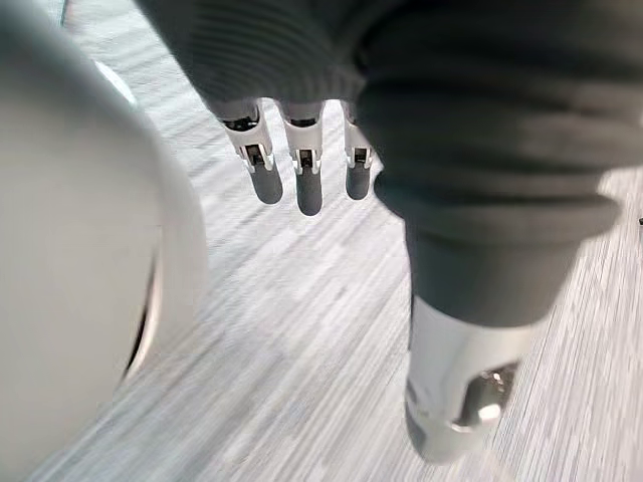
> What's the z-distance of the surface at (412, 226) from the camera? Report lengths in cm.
6.0 centimetres.
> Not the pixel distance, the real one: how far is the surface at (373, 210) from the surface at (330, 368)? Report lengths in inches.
16.2 inches
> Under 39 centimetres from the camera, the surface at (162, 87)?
No
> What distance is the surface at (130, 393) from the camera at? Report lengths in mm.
472 millimetres from the camera.
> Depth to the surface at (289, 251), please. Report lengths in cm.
Roughly 65.8 centimetres.
